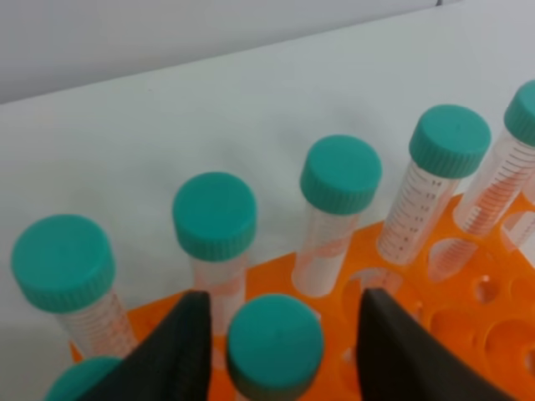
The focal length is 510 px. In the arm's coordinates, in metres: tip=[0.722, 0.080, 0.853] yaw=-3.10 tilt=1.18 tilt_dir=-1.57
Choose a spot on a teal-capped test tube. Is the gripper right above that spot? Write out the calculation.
Teal-capped test tube: at (275, 342)
Spot straight below the gripper: (286, 327)
Offset right in the picture ≈ -0.004 m
Offset up in the picture ≈ -0.014 m
Picture right, in the arm's axes = (cos(yaw), sin(yaw)) = (cos(-3.10), sin(-3.10)) = (-0.999, -0.042)
Picture up, in the arm's axes = (-sin(yaw), cos(yaw)) = (0.042, -0.999)
Move = offset right * picture right + offset up * picture up = -0.004 * (-0.999, -0.042) + (-0.014) * (0.042, -0.999) = (0.003, 0.014) m
Goal = tip + move = (0.722, 0.080) + (0.003, 0.014) = (0.725, 0.094) m
Distance to move = sqrt(0.003^2 + 0.014^2) = 0.014 m
Lined up (within 0.02 m)? 0.014 < 0.02, so yes
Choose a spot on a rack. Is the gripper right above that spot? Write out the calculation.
Rack: at (469, 317)
Spot straight below the gripper: (286, 327)
Offset right in the picture ≈ 0.080 m
Offset up in the picture ≈ 0.043 m
Picture right, in the arm's axes = (cos(yaw), sin(yaw)) = (cos(-3.10), sin(-3.10)) = (-0.999, -0.042)
Picture up, in the arm's axes = (-sin(yaw), cos(yaw)) = (0.042, -0.999)
Move = offset right * picture right + offset up * picture up = 0.080 * (-0.999, -0.042) + 0.043 * (0.042, -0.999) = (-0.078, -0.046) m
Goal = tip + move = (0.722, 0.080) + (-0.078, -0.046) = (0.644, 0.034) m
Distance to move = sqrt((-0.078)^2 + (-0.046)^2) = 0.091 m
Lined up (within 0.02 m)? 0.091 >= 0.02, so no
